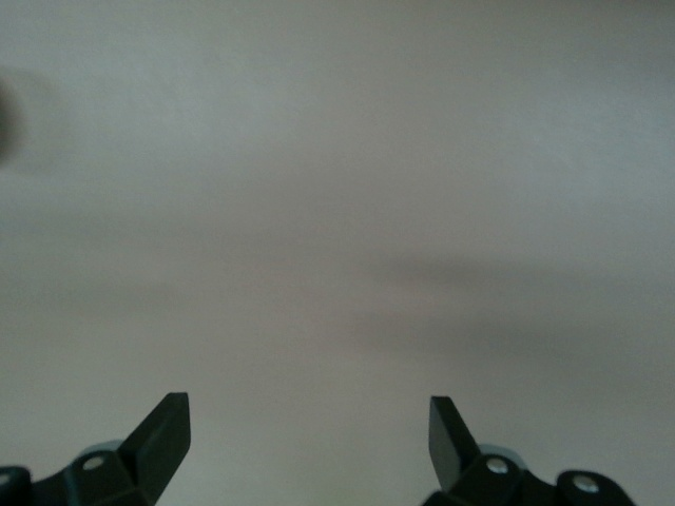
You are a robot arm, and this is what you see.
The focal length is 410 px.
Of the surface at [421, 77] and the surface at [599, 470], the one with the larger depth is the surface at [599, 470].
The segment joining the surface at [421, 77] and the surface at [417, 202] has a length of 14.4 centimetres.
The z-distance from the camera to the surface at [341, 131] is 48.0 centimetres.
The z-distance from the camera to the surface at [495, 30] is 45.9 centimetres.
